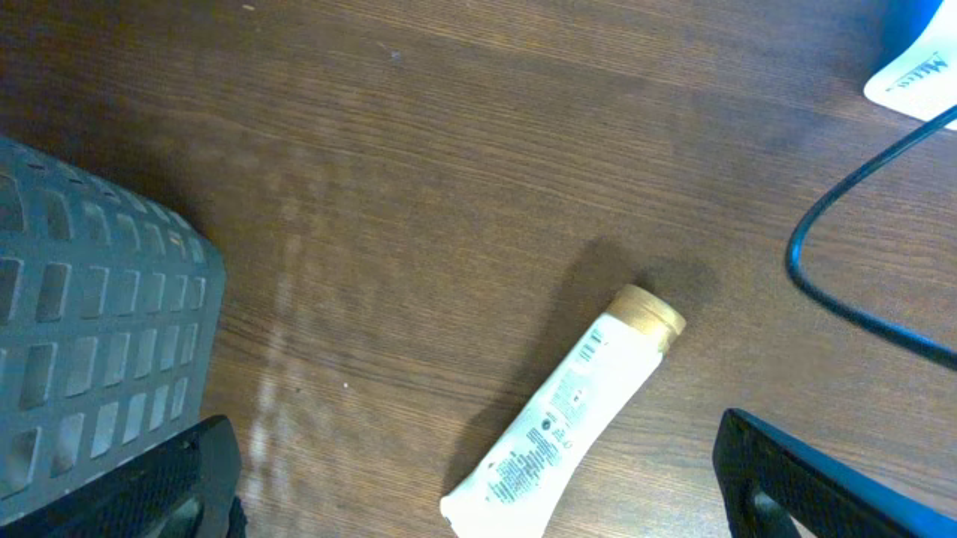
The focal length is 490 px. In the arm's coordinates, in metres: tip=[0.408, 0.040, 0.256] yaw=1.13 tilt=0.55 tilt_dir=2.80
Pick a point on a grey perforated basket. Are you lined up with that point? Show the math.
Grey perforated basket: pixel (111, 271)
Spot straight below the gripper: (499, 349)
Gap right in the picture ≈ -0.186 m
Gap up in the picture ≈ 0.044 m
Picture right, in the arm's axes = (cos(yaw), sin(yaw)) = (cos(1.13), sin(1.13)) = (0.427, 0.904)
Picture up, in the arm's axes = (-sin(yaw), cos(yaw)) = (-0.904, 0.427)
Move = gap right × picture right + gap up × picture up = -0.186 × (0.427, 0.904) + 0.044 × (-0.904, 0.427) = (-0.119, -0.149) m
Target = tip + move = (0.408, 0.040) + (-0.119, -0.149) = (0.289, -0.109) m
Distance to move = √((-0.119)² + (-0.149)²) = 0.191 m
Lined up (within 0.02 m)? 0.191 ≥ 0.02, so no
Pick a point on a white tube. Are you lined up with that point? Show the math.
White tube: pixel (500, 505)
Spot straight below the gripper: (499, 349)
Gap right in the picture ≈ 0.002 m
Gap up in the picture ≈ -0.098 m
Picture right, in the arm's axes = (cos(yaw), sin(yaw)) = (cos(1.13), sin(1.13)) = (0.427, 0.904)
Picture up, in the arm's axes = (-sin(yaw), cos(yaw)) = (-0.904, 0.427)
Move = gap right × picture right + gap up × picture up = 0.002 × (0.427, 0.904) + (-0.098) × (-0.904, 0.427) = (0.089, -0.040) m
Target = tip + move = (0.408, 0.040) + (0.089, -0.040) = (0.497, 0.000) m
Distance to move = √(0.089² + (-0.040)²) = 0.098 m
Lined up (within 0.02 m)? 0.098 ≥ 0.02, so no
